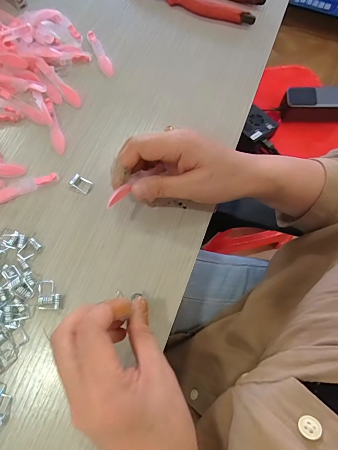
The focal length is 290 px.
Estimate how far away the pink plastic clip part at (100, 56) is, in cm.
37.5
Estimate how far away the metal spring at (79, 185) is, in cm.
30.9
